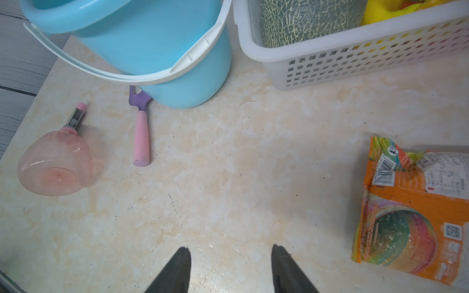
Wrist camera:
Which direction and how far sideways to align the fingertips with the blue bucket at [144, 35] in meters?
0.083 metres to the left
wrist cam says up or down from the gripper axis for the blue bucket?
up
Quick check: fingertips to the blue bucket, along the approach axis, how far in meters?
0.121 metres
